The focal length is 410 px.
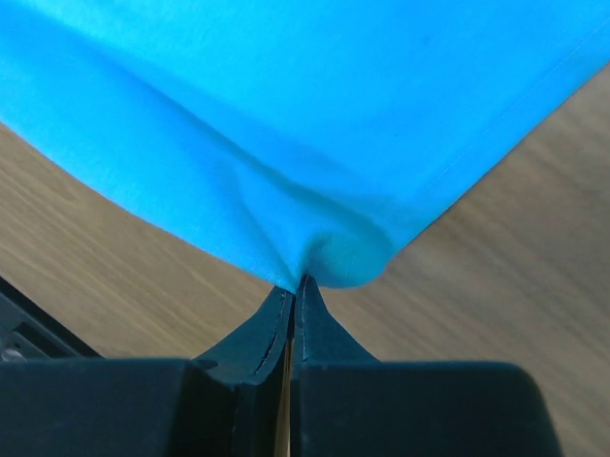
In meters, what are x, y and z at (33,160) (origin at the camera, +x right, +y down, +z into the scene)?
(-0.154, -0.039, 0.232)

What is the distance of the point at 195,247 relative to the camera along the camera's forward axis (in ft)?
0.71

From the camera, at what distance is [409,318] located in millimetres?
190

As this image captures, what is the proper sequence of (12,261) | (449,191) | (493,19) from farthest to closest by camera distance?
(12,261), (449,191), (493,19)

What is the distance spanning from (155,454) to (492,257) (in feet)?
0.52

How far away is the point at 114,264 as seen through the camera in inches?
9.71

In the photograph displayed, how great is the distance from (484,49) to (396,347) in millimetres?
136

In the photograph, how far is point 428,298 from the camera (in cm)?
18.2

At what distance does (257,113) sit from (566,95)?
11.3 cm

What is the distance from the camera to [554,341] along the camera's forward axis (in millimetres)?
169

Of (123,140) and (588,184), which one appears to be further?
(123,140)

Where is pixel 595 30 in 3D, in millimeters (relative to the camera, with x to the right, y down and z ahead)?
(88, -60, 121)

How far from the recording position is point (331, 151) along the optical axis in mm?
166

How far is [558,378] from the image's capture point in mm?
176

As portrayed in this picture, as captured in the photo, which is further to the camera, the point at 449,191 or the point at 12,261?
the point at 12,261

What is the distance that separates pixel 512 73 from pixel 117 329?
27.0 centimetres

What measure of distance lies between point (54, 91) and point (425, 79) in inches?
6.62

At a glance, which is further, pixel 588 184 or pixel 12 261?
pixel 12 261

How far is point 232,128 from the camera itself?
7.04 inches

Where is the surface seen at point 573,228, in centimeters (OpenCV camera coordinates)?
(9.9, 0.0, 14.8)

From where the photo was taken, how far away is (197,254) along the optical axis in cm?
21.9

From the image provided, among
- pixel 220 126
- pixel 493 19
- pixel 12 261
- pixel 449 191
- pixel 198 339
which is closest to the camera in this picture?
pixel 493 19

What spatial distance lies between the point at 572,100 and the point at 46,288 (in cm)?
31.8
